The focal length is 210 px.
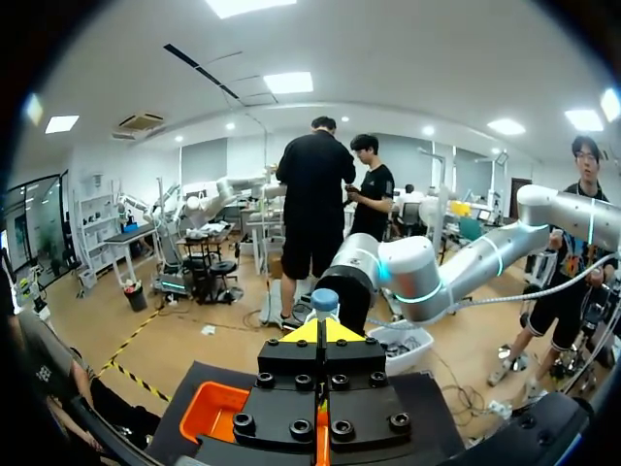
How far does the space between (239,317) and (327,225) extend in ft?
4.247

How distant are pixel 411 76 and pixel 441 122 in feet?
5.352

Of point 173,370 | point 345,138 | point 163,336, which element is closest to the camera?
point 173,370

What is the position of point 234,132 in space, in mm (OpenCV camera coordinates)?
(-2032, -2611, 4082)

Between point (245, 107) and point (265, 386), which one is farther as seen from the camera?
point (245, 107)

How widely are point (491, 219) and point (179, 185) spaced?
5841 millimetres

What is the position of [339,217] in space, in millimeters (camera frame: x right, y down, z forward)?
(126, -162, 1352)

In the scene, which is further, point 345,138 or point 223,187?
point 345,138

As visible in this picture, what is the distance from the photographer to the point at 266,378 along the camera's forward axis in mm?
71

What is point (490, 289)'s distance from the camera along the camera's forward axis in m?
2.134

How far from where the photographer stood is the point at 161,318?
156.7 centimetres

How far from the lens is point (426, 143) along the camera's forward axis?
14.413 feet

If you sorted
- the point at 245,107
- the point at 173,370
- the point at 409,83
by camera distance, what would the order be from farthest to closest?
the point at 245,107, the point at 409,83, the point at 173,370

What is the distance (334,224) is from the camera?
1338mm

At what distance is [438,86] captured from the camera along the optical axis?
1750 mm

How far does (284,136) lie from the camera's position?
443.4 cm

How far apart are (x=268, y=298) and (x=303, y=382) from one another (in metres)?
2.082

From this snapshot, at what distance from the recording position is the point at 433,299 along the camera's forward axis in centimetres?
33.8

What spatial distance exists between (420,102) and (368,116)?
110.3 centimetres

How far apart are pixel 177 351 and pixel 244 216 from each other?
274.9cm

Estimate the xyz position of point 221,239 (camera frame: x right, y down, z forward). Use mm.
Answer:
(-940, -31, 1814)

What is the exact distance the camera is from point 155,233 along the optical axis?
2.776 metres

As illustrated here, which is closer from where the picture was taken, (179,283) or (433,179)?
(179,283)
